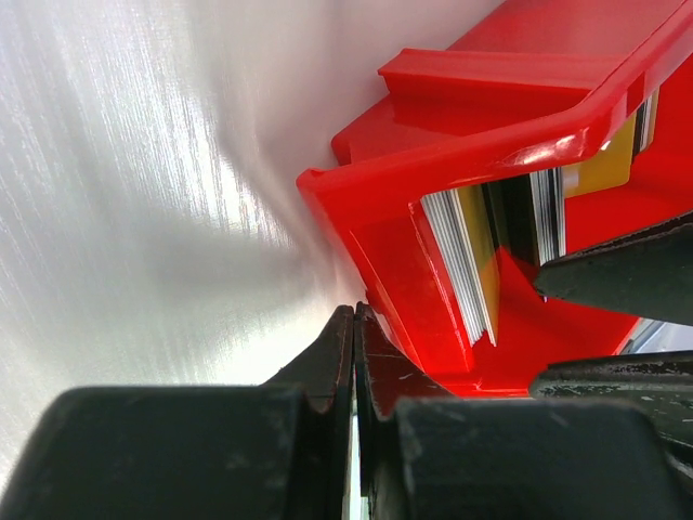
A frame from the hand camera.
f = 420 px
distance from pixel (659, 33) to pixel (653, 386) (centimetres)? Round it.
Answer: I get 8 centimetres.
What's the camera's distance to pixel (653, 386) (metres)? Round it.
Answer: Roughly 0.10 metres from the viewpoint.
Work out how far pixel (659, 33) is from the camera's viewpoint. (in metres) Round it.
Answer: 0.10 metres or so.
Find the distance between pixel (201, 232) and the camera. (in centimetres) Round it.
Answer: Somewhere near 12 centimetres.
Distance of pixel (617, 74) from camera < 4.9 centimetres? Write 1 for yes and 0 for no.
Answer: 0
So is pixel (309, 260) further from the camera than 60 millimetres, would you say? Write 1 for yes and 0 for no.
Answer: 1
